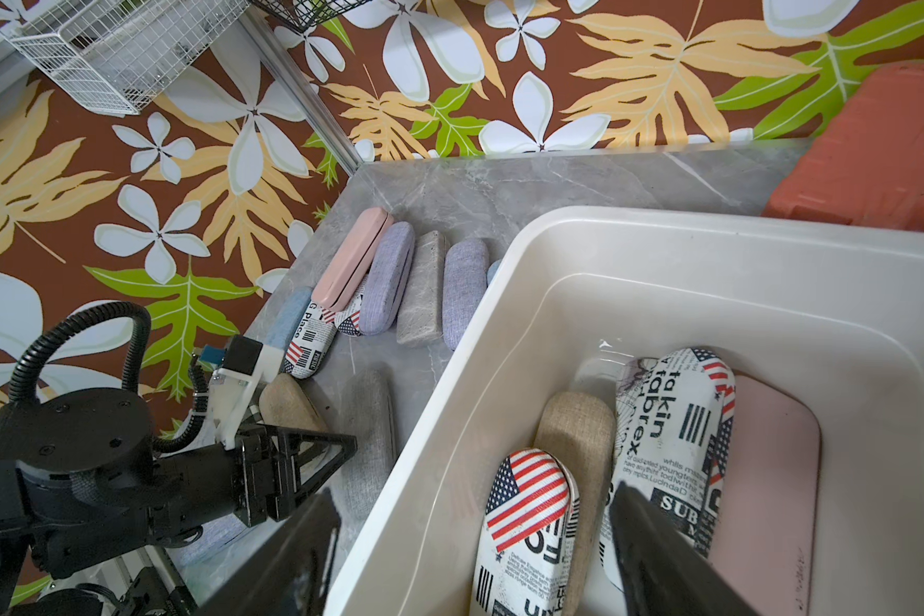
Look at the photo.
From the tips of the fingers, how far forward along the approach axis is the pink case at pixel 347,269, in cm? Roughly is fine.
41 centimetres.
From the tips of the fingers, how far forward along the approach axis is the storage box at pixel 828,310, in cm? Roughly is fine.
11 centimetres.
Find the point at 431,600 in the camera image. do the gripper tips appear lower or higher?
Higher.
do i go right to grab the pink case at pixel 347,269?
No.
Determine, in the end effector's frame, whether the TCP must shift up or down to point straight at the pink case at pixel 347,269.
Down.
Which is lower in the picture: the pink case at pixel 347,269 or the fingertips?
The fingertips.
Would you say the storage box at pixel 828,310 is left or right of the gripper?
Right.
